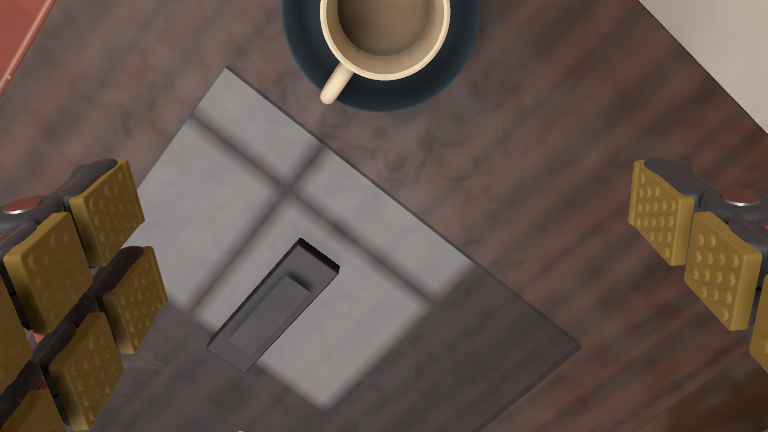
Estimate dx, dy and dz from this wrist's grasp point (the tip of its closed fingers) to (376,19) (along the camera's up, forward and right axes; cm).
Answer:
(15.6, 32.1, -0.7)

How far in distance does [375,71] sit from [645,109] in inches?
10.09

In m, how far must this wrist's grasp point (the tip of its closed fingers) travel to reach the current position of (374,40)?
0.356

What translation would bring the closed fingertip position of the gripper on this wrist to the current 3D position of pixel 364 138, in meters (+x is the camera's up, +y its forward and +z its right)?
(0.068, 0.379, -0.018)

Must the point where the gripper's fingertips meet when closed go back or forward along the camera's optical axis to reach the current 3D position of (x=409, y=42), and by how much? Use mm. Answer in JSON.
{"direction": "forward", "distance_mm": 327}

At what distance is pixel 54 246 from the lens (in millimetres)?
124

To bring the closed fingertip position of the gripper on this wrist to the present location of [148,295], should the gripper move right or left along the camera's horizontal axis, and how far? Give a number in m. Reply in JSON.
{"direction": "left", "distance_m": 0.065}

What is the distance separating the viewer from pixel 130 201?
15.9cm

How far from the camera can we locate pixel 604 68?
51.7 centimetres

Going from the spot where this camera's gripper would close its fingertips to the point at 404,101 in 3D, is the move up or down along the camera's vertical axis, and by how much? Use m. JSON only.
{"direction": "up", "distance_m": 0.091}

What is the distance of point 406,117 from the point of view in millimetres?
539

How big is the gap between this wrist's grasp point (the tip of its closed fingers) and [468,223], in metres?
0.420

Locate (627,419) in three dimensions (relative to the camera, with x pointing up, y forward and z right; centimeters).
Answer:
(-22.5, 67.7, 27.0)

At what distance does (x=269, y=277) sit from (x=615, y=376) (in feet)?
1.247

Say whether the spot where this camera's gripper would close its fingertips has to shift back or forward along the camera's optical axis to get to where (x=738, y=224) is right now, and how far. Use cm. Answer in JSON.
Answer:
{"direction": "back", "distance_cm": 4.3}

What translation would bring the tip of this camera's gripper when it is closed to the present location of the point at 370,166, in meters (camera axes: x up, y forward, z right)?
(0.044, 0.390, -0.013)

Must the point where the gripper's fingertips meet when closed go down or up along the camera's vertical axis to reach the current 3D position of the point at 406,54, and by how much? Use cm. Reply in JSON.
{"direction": "up", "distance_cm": 12.5}

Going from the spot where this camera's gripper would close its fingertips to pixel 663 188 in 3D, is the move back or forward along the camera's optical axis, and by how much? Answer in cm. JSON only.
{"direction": "back", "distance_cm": 2.2}

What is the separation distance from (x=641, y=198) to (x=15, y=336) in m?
0.145

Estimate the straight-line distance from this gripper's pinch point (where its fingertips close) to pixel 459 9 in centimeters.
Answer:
35.5
